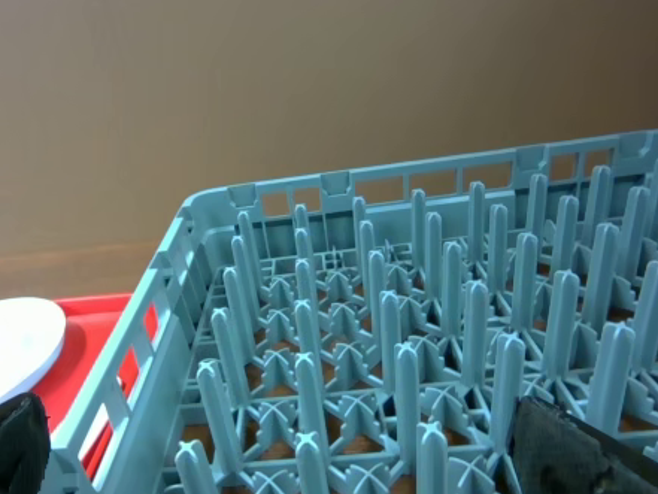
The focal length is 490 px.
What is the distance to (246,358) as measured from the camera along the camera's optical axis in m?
0.374

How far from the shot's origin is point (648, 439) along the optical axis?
28.6cm

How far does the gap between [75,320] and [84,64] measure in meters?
0.296

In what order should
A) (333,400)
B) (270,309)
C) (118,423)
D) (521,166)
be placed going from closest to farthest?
(118,423)
(333,400)
(270,309)
(521,166)

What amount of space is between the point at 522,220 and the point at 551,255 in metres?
0.045

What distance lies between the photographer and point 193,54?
0.535m

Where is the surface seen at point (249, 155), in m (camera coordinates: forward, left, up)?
(0.590, 0.098, 0.112)

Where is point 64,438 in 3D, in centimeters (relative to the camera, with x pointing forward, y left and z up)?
(20.5, 11.8, -8.6)

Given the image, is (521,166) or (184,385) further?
(521,166)

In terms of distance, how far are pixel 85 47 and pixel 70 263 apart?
266 millimetres

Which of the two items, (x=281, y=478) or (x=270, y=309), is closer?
(x=281, y=478)

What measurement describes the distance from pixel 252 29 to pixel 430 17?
19.4 centimetres

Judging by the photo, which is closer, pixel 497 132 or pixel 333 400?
pixel 333 400

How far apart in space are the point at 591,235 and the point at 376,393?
0.880ft

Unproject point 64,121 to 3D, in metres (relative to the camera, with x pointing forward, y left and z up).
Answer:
(0.560, 0.324, 0.154)

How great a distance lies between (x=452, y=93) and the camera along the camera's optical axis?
22.49 inches

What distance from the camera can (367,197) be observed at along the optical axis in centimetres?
50.5

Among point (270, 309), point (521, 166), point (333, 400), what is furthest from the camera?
point (521, 166)

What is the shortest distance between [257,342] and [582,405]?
0.235 meters

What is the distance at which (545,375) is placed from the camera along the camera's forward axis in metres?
0.333

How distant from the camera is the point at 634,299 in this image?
395 millimetres

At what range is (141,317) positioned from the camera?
0.299 m

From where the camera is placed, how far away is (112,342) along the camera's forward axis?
0.266 metres
